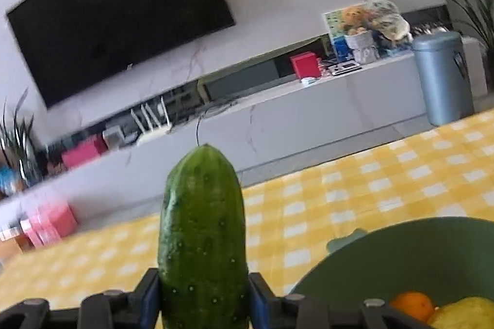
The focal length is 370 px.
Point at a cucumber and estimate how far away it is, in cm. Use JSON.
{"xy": [203, 268], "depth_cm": 11.6}
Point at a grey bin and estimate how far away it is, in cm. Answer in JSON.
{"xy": [440, 57], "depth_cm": 124.0}
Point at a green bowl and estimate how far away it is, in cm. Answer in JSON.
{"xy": [451, 259], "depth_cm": 22.9}
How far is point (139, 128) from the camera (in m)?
2.077
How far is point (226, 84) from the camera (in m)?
1.951
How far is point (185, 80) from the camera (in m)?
1.955
